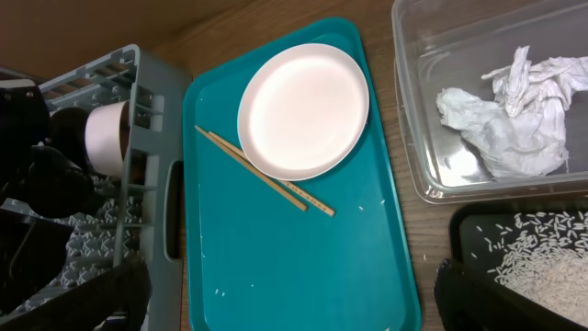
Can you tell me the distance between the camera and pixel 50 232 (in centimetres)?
28.0

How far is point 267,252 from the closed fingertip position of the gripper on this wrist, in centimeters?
30.8

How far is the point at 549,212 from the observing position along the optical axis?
0.27m

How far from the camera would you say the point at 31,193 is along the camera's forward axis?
0.915ft

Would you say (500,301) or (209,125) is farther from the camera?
(209,125)

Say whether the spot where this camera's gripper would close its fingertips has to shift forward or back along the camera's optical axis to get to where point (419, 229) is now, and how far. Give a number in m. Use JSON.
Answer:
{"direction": "forward", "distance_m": 0.224}

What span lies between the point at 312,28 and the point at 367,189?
235 millimetres

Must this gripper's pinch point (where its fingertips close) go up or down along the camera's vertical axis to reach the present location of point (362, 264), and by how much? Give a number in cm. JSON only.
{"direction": "down", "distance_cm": 7.8}

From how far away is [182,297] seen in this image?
44.5 cm

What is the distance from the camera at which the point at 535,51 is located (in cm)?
29.8

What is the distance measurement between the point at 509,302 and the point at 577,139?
29.7cm

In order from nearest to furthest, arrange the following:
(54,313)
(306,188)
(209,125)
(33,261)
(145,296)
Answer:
(54,313)
(145,296)
(33,261)
(306,188)
(209,125)

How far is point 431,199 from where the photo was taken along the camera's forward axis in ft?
1.04

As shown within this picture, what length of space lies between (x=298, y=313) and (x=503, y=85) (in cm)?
33.0

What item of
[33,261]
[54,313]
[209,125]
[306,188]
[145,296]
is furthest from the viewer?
[209,125]

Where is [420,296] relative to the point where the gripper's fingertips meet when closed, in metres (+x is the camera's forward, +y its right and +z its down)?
(0.211, 0.134, 0.102)

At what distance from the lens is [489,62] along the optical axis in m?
0.31

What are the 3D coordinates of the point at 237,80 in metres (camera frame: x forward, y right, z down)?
(0.474, -0.085, -0.133)

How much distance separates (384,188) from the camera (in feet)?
1.11

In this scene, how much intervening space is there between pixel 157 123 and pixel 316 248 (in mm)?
303

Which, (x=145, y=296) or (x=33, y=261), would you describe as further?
(x=33, y=261)

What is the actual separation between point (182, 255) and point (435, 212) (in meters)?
0.36

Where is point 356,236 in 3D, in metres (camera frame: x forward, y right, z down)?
(0.344, 0.076, 0.084)

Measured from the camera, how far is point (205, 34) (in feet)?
1.76

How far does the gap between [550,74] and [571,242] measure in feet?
0.48

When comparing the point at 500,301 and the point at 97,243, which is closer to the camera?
the point at 500,301

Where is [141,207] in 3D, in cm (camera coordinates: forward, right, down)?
(42.3, -21.4, 6.1)
